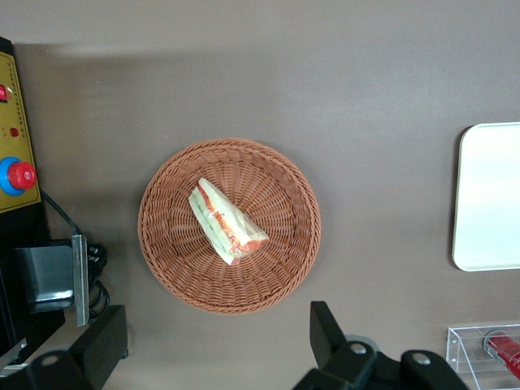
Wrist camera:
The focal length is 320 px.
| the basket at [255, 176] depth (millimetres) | 529 |
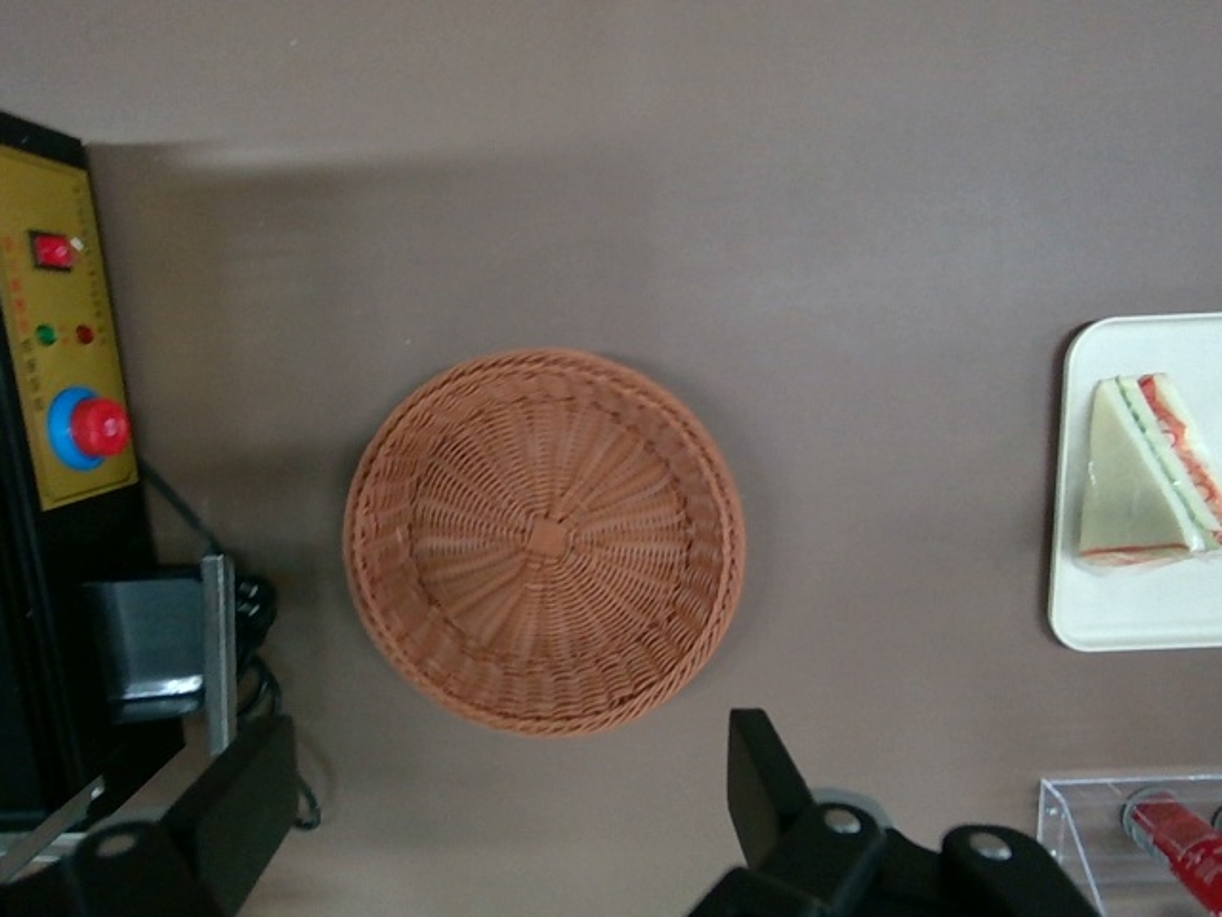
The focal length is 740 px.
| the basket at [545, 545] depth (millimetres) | 579 |
